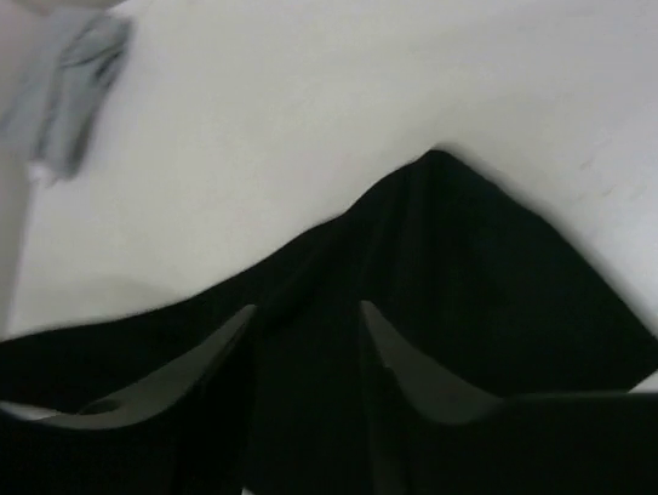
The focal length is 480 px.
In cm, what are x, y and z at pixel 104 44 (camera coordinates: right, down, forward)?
(-27.1, -24.5, 57.1)

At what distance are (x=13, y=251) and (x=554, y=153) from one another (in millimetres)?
741

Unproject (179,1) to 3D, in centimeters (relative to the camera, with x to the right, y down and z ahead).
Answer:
(-16.9, -27.8, 53.7)

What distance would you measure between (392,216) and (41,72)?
55.1 cm

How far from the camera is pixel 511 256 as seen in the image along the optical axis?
0.282 meters

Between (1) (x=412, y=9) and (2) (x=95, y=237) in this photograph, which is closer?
(1) (x=412, y=9)

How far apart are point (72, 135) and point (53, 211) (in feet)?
0.365

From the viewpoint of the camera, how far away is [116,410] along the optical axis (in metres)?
0.070

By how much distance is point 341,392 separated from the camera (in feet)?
1.070

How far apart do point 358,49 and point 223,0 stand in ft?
0.651

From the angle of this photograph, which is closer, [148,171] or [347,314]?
[347,314]

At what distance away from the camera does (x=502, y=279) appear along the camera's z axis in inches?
11.14

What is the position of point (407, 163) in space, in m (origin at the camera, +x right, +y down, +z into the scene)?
(0.055, -0.059, 0.335)

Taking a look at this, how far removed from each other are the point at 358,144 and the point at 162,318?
233mm

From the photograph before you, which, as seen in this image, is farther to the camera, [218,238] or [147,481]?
[218,238]

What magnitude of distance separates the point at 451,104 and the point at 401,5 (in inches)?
3.89

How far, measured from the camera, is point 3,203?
2.272ft

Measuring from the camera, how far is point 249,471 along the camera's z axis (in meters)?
0.361

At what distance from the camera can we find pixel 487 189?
297 mm

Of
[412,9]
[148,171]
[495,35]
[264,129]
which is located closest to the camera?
[495,35]

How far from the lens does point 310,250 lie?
36.3cm

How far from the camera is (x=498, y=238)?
289 mm

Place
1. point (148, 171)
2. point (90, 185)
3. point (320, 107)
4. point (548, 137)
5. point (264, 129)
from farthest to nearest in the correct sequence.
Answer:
point (90, 185) → point (148, 171) → point (264, 129) → point (320, 107) → point (548, 137)
